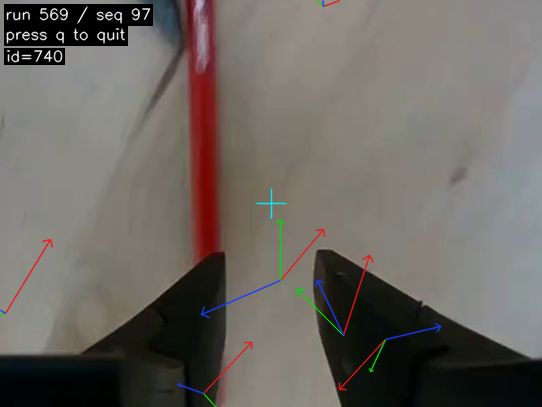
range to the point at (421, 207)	13 centimeters.
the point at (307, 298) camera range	13 centimeters.
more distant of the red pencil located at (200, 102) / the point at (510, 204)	The point at (510, 204).
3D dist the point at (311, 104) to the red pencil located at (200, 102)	3 centimeters.
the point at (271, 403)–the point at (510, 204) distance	9 centimeters.
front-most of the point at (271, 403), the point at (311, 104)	The point at (311, 104).
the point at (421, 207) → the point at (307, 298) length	4 centimeters.
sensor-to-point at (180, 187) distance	12 centimeters.
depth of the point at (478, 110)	12 centimeters.
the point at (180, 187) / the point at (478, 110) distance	9 centimeters.
